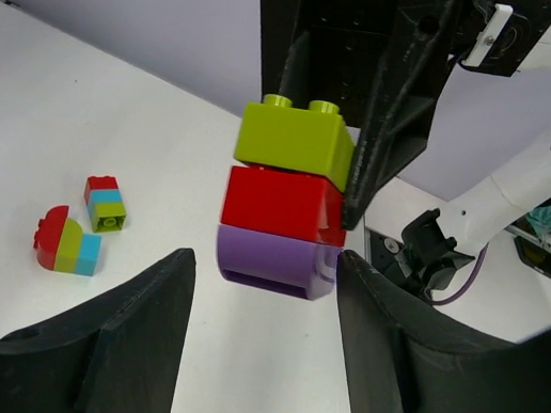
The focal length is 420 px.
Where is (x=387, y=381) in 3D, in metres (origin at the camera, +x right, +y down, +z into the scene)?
(0.021, 0.034, 0.079)

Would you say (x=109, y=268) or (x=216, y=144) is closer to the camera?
(x=109, y=268)

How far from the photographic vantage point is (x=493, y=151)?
2.593 feet

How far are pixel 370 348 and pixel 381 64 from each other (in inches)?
4.32

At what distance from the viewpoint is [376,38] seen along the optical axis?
185mm

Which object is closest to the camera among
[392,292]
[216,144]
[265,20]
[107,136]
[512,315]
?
[392,292]

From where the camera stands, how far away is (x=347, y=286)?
0.405 ft

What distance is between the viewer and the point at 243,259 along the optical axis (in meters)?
0.13

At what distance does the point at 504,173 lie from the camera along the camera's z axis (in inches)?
19.12

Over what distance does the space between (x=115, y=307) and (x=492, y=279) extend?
0.84 meters

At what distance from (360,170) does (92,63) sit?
2.070 feet

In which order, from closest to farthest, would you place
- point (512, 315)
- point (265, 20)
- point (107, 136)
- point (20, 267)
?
point (265, 20) → point (20, 267) → point (107, 136) → point (512, 315)

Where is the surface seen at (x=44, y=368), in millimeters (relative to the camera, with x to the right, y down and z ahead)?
(-31, 22, 55)

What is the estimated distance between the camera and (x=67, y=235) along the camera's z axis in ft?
1.38

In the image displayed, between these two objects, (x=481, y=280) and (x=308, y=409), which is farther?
(x=481, y=280)

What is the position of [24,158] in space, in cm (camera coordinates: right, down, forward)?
(-29.7, -5.7, 49.0)

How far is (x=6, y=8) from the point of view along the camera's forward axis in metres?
0.65

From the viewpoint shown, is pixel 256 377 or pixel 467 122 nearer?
pixel 256 377

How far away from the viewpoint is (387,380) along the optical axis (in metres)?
0.08

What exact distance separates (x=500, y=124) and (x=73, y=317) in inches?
32.27

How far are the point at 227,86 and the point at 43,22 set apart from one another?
310 millimetres

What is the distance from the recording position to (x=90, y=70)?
642mm

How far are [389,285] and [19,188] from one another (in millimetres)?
478
